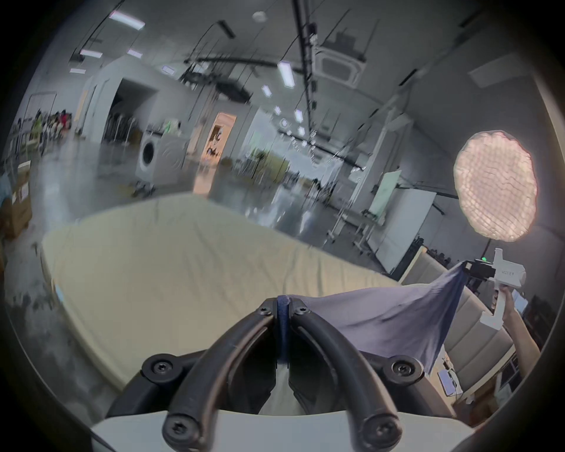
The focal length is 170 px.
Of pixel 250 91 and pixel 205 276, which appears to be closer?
pixel 205 276

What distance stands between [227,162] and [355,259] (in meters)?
6.32

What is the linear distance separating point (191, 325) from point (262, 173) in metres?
6.12

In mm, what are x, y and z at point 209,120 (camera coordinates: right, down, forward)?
(-3380, -4875, 6241)

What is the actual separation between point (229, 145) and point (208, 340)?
298.08 inches

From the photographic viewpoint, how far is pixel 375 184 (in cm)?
559.3

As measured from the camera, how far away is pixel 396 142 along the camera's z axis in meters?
4.99

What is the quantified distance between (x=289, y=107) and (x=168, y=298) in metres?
8.02

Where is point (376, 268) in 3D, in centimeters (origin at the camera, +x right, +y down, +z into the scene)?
(181.8, 82.1, 288.3)

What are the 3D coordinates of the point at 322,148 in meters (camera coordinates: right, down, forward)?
(1.797, -3.556, 6.987)

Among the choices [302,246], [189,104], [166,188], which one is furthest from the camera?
[189,104]

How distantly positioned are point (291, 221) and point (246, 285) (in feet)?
9.62

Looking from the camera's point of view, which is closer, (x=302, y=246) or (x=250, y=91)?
(x=302, y=246)

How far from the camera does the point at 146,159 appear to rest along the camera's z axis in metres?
1.84

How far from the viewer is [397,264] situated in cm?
256.6

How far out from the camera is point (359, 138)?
6.45 meters

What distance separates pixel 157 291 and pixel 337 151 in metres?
8.08

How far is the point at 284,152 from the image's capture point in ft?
24.17

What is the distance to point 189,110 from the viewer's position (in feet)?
18.17

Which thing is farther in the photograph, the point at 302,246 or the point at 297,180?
the point at 297,180

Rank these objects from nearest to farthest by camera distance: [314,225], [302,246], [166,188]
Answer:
[302,246] < [166,188] < [314,225]

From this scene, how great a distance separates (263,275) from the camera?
0.68m

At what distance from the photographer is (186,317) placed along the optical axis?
361mm
